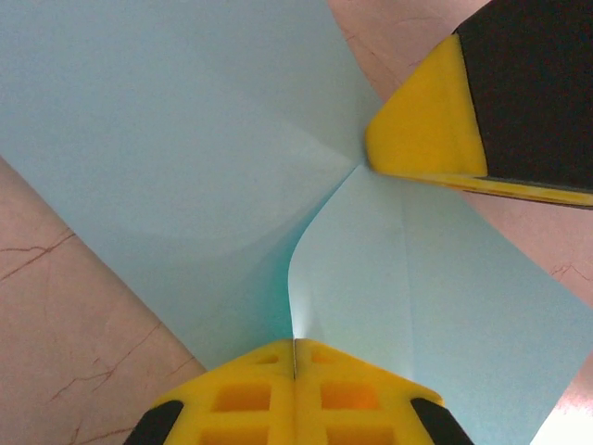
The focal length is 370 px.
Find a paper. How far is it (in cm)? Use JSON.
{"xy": [186, 132], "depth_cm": 9.3}
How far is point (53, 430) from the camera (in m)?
0.072
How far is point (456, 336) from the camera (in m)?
0.125
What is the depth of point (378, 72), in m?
0.125
